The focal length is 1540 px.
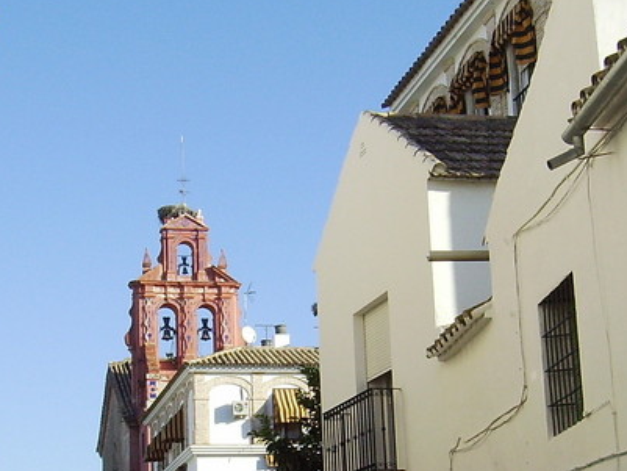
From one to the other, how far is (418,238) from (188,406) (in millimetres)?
41866

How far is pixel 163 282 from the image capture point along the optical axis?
72138 millimetres

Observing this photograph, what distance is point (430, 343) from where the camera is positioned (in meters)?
16.5

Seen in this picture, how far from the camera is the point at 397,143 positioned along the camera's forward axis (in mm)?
17682

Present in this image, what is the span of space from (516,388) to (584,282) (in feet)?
6.76

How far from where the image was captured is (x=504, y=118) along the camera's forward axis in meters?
18.6

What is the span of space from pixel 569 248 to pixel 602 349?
1140mm

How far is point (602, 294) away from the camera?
11.6 meters

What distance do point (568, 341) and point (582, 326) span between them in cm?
93

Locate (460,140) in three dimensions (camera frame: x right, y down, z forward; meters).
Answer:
(1.66, -1.07, 17.76)

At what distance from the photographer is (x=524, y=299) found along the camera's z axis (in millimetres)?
13639

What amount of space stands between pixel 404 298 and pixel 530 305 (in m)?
4.15

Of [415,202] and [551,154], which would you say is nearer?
[551,154]

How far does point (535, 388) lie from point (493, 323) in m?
1.33

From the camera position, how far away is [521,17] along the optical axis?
70.9ft

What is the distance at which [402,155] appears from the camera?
17.5 meters

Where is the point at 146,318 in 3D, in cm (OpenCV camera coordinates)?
(-777, 384, 7140)

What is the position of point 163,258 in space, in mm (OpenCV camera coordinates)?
(-7128, 1116, 73230)

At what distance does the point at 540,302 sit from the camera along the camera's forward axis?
522 inches
